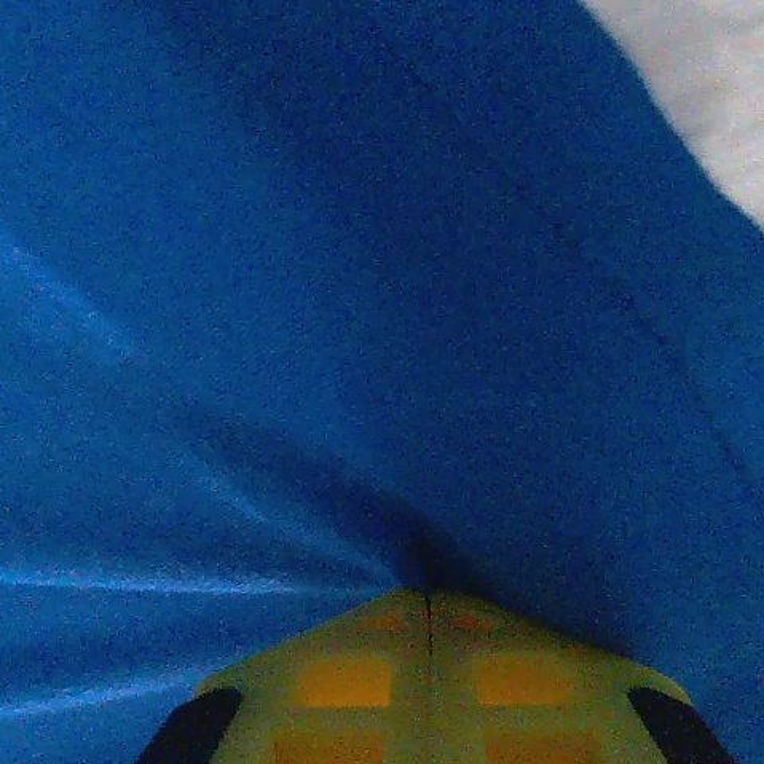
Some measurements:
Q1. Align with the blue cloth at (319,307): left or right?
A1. left

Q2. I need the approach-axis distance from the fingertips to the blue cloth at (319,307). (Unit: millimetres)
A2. approx. 8 mm

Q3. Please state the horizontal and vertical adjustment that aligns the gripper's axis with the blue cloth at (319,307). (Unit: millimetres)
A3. 15 mm left and 46 mm up

